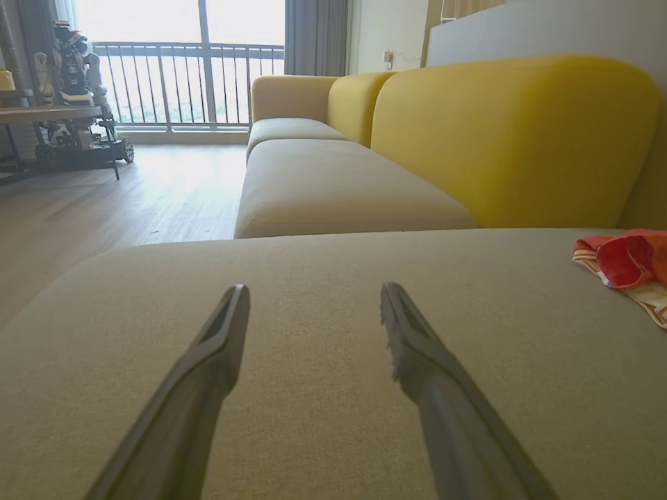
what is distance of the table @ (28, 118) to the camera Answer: 5.8 ft.
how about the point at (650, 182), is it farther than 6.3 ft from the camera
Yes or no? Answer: No.
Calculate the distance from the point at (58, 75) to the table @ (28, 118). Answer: 2.4 ft.
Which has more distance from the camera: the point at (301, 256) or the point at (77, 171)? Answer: The point at (77, 171).
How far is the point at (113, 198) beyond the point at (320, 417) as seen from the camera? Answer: 5.4 ft.
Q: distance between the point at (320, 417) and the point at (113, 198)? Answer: 6.9 ft.
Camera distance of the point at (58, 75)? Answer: 7.4 ft.
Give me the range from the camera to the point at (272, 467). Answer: 0.7 ft.
